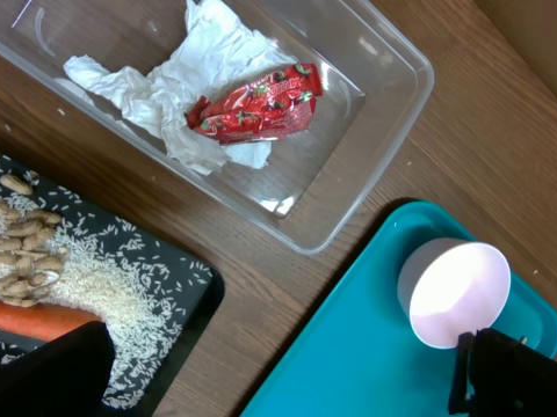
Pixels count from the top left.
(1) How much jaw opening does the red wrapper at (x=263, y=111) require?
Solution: 4.8cm
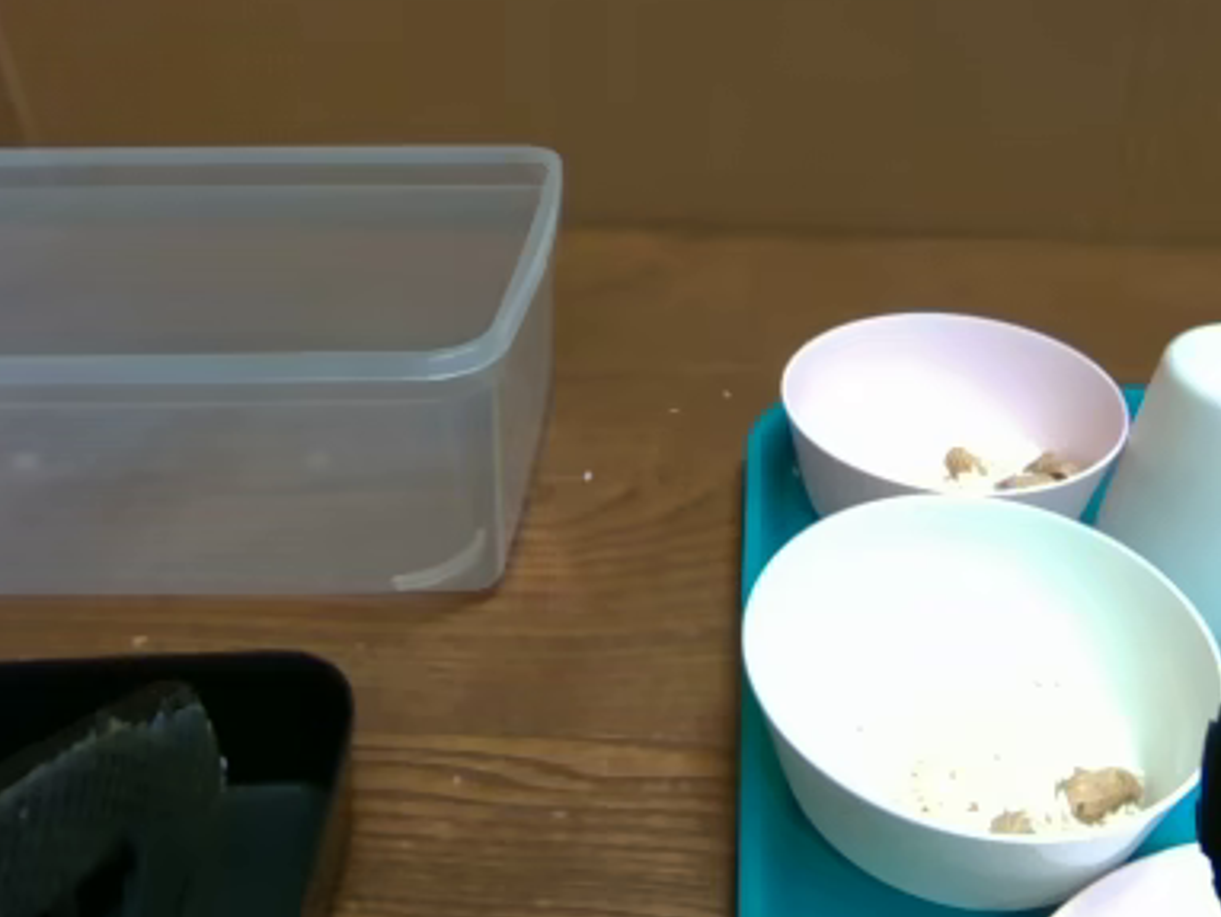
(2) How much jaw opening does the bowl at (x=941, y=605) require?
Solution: 11.5cm
